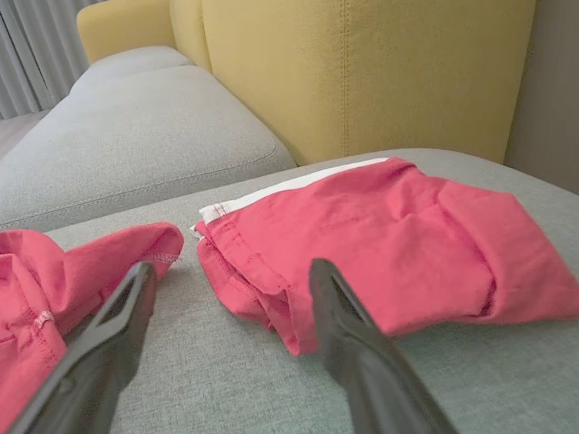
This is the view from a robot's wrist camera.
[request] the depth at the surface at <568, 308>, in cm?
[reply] 19.4 centimeters
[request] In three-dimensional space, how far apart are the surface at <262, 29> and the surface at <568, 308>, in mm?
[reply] 710 millimeters
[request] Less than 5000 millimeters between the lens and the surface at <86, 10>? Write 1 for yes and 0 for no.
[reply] 1
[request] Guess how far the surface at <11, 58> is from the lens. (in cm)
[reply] 283.7 centimeters
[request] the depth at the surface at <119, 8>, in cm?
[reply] 233.3 centimeters
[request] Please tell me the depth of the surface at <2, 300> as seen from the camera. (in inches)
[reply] 7.6 inches
